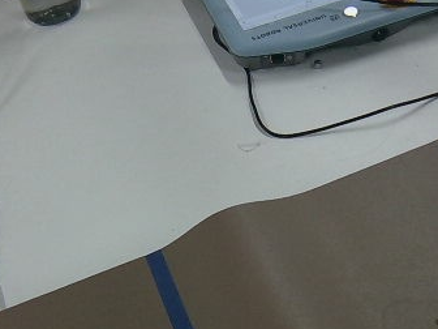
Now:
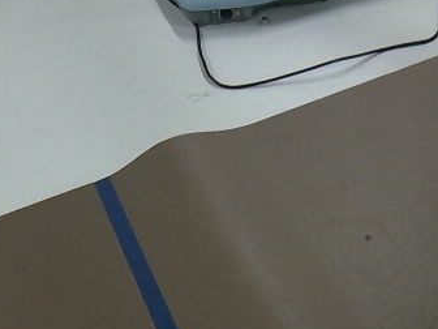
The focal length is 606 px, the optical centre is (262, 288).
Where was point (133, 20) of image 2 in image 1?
[183, 65]
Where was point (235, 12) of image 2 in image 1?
[286, 56]
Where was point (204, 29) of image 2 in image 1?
[254, 73]
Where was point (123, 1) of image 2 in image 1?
[173, 46]
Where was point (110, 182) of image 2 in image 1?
[161, 255]
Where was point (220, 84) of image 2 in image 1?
[273, 133]
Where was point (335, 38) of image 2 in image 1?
[391, 81]
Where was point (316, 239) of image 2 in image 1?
[381, 322]
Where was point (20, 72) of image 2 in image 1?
[71, 122]
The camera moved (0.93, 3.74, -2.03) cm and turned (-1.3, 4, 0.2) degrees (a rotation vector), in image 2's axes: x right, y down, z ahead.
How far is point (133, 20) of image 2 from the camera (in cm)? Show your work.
Match in image 1: (183, 65)
Lens distortion: small
Corrected for the turn = (183, 65) rotated by (1.3, -4, -0.2) degrees = (138, 47)
Shift in y = 47 − 20 = 27 px
Pixels from centre = 47 − 288 = -241 px
Depth = (focal length × move down − pixels from centre × move ahead) / shift = (606 × 3.74 − (-241) × (-2.03)) / 27 = (2266.44 − 489.23) / 27 = 1777.21 / 27 = 65.8 cm
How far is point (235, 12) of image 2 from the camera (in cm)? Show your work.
Match in image 1: (286, 56)
Lens distortion: small
Corrected for the turn = (286, 56) rotated by (1.3, -4, -0.2) degrees = (243, 40)
Shift in y = 40 − 12 = 28 px
Pixels from centre = 40 − 288 = -248 px
Depth = (focal length × move down − pixels from centre × move ahead) / shift = (606 × 3.74 − (-248) × (-2.03)) / 28 = (2266.44 − 503.44) / 28 = 1763 / 28 = 63.0 cm
